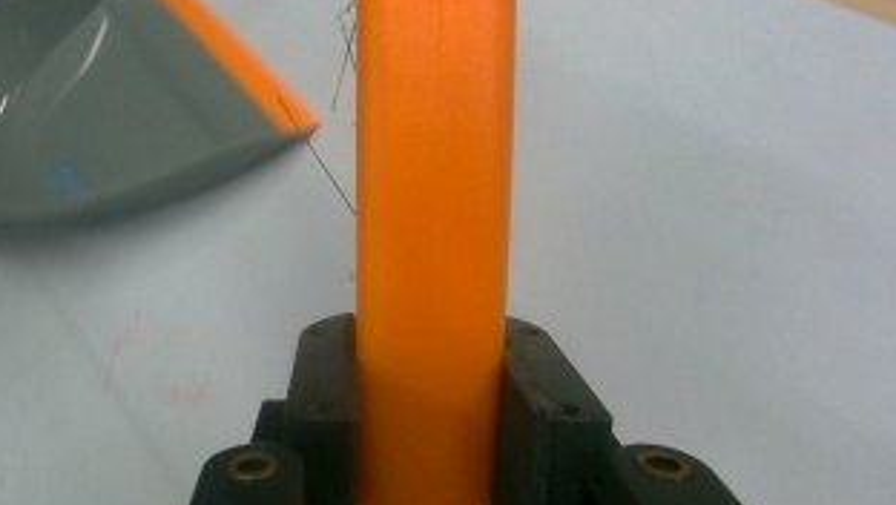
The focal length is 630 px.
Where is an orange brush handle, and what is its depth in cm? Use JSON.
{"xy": [435, 139], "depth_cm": 8.4}
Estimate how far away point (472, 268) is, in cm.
8.7
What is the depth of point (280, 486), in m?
0.07
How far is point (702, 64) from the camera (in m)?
0.23
